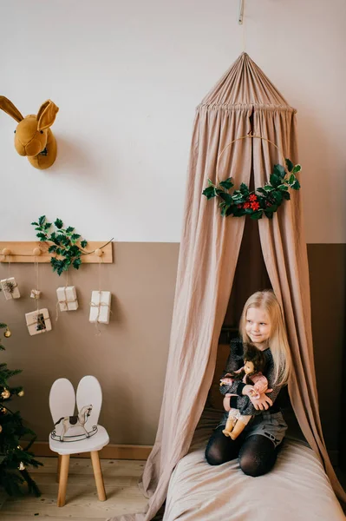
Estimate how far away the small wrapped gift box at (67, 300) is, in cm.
285.4
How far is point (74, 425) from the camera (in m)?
2.55
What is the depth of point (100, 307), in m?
2.83
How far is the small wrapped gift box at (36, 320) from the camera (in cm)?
287.3
